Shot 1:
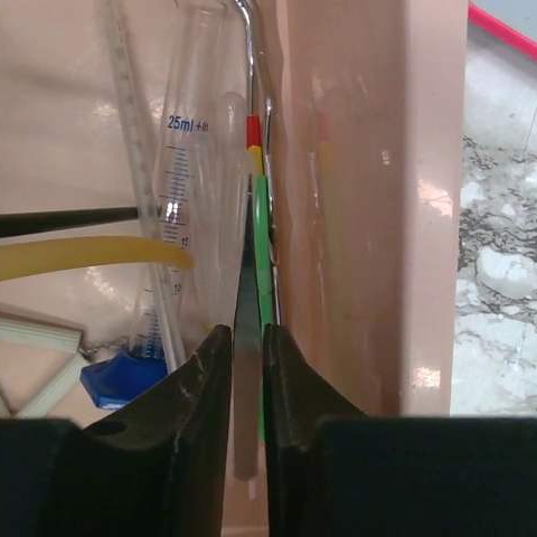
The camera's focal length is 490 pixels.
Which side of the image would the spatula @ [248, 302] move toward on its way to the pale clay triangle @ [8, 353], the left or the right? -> left
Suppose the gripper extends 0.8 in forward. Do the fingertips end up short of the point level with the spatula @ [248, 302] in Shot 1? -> yes
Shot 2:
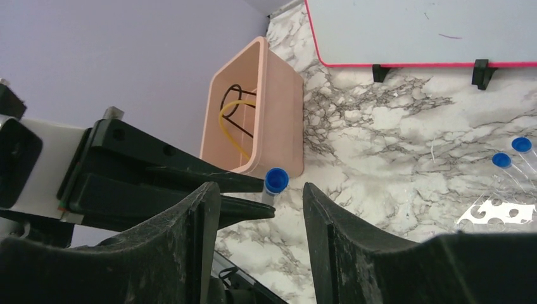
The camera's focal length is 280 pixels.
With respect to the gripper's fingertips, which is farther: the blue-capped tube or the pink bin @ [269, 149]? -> the pink bin
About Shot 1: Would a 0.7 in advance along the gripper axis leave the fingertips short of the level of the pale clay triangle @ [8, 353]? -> yes
